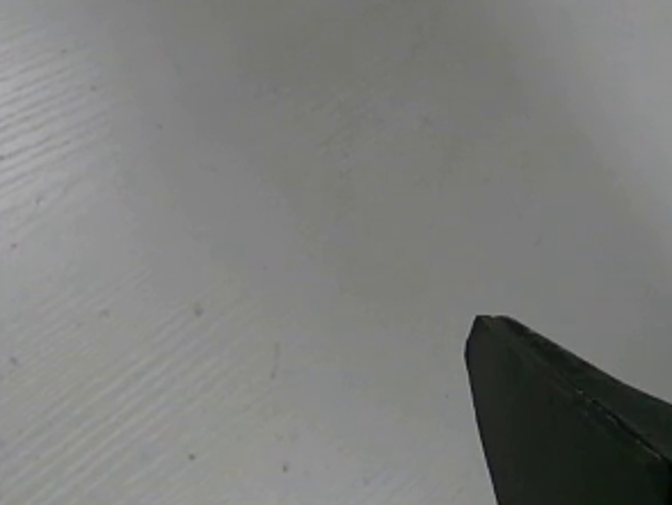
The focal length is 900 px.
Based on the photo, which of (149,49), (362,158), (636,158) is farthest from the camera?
(636,158)

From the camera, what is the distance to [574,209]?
17.13 inches

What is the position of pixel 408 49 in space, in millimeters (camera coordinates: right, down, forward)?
(32, -92, 409)

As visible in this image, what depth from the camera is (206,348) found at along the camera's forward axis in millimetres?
317

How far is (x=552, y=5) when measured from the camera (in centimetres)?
47.1

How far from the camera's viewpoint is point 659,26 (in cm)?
51.4

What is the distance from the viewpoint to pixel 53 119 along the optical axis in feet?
1.02

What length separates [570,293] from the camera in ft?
1.37

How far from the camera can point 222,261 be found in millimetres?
330

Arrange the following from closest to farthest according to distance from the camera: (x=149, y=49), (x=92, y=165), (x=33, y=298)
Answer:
(x=33, y=298), (x=92, y=165), (x=149, y=49)

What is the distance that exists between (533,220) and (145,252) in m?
0.19

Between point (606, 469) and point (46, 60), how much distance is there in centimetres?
27.3

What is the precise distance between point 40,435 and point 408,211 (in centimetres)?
17.8

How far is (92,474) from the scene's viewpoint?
0.28m

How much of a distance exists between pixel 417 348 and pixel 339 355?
3.7 cm

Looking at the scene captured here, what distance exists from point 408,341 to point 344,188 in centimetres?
6.7

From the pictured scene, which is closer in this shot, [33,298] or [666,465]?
[666,465]

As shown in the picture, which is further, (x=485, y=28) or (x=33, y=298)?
(x=485, y=28)

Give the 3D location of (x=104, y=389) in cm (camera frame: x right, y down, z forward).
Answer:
(-7.7, 4.6, 29.3)

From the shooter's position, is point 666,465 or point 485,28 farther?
point 485,28

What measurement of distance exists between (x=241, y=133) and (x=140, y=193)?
51 mm

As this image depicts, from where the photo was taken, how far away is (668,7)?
52.3cm

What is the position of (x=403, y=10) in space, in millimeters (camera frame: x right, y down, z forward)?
(31, -112, 415)
